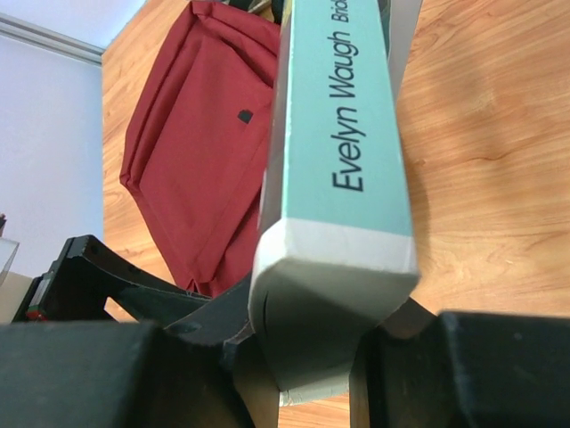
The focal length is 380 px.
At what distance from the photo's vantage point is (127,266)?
287 mm

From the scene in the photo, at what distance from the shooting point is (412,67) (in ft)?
1.056

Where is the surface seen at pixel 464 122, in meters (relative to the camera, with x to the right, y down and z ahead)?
(0.140, -0.071, 0.287)

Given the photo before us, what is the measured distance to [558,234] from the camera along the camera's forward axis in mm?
237

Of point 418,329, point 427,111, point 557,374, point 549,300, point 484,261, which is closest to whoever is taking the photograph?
point 557,374

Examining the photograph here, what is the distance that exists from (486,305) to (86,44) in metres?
0.937

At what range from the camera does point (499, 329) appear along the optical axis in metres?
0.032

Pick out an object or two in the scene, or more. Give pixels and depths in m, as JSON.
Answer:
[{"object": "book", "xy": [337, 134], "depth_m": 0.069}]

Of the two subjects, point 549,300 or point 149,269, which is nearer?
point 549,300

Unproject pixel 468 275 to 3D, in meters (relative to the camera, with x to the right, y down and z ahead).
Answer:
(0.139, 0.046, 0.279)

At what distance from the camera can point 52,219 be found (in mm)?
786

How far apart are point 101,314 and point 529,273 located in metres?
0.300

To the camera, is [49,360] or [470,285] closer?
[49,360]

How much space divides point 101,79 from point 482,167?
879mm

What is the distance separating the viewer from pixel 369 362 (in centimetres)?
7.1

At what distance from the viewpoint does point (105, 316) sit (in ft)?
0.927

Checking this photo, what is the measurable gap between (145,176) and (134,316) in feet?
0.917

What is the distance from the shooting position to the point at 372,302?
64mm
